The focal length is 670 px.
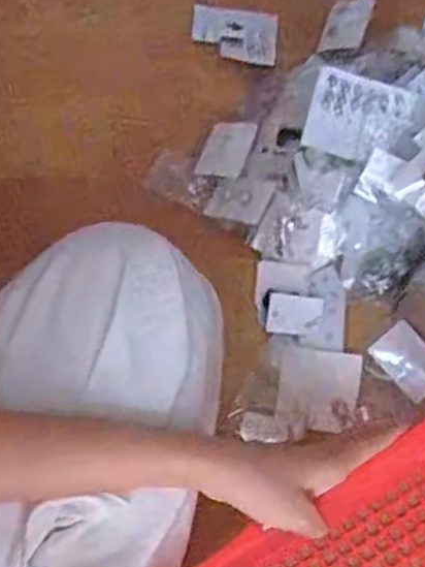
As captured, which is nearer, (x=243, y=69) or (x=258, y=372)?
(x=258, y=372)

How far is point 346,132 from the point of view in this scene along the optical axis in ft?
1.983

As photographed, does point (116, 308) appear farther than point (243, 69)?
No

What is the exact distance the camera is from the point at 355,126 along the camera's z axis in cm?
60.1

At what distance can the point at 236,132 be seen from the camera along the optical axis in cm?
65.5

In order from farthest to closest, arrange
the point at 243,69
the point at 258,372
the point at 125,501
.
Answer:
the point at 243,69 > the point at 258,372 > the point at 125,501

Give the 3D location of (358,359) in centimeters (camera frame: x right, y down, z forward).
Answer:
(12.8, 6.7, 57.9)

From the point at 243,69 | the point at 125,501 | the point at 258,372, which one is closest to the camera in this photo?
the point at 125,501

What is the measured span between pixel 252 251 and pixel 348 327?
11.2 centimetres

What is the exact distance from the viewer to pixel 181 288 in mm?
451

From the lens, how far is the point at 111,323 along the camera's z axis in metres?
0.431

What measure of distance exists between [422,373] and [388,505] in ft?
0.410

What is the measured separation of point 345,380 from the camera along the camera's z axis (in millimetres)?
574

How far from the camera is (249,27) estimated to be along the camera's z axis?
71.5 cm

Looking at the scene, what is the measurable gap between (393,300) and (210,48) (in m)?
0.322

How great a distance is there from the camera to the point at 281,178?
62.3cm

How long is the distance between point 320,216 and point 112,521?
0.327 meters

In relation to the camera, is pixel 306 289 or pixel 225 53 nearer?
pixel 306 289

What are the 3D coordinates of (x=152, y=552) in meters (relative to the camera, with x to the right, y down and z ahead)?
(-0.039, 0.173, 0.418)

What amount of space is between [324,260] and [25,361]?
29.7cm

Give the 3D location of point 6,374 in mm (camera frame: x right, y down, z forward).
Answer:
(-126, 57, 417)

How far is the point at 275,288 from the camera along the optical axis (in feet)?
1.991

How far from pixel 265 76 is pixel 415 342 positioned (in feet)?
0.991
